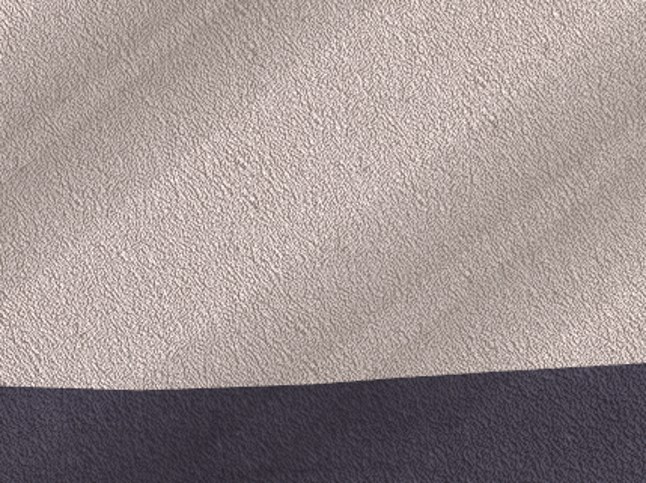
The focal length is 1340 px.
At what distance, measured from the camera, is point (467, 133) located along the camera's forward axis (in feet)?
2.95

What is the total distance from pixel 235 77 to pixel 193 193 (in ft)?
0.27

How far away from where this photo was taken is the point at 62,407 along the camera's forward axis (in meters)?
0.91

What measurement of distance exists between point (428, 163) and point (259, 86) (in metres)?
0.13

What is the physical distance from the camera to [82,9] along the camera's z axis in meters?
0.91

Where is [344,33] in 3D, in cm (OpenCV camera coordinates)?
(1, -14, 90)

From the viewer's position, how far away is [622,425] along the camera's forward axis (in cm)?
89

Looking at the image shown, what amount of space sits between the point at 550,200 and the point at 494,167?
44 millimetres

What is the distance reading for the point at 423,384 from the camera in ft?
2.95

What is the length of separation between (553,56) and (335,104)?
0.15 m

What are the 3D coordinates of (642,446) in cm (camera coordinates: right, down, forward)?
(21, 14, 88)

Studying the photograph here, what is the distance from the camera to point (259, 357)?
2.97 ft

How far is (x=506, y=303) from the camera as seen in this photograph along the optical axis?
0.90m

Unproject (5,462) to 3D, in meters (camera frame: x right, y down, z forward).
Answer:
(-0.21, 0.15, 0.90)

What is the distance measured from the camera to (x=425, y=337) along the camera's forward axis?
0.90 meters

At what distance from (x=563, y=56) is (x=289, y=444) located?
0.32m

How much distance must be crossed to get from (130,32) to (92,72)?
0.04 m

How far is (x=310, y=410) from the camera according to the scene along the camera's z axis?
0.90 meters
